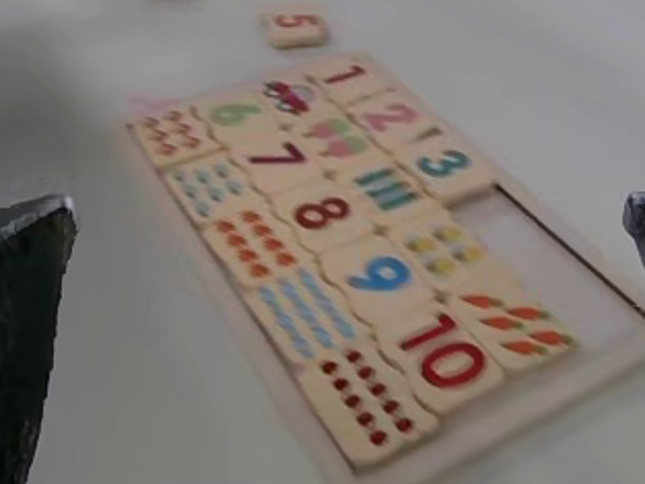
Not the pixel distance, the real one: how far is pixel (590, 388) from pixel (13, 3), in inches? The distance is about 13.7in.
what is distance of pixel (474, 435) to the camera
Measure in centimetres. The depth is 23.3cm.
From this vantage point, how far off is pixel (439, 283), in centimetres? Somewhere near 27.3cm.
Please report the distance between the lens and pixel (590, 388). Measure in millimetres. Approximately 246mm.
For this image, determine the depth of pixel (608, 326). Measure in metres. The camera is 0.263m from pixel (608, 326).
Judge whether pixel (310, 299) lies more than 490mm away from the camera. no
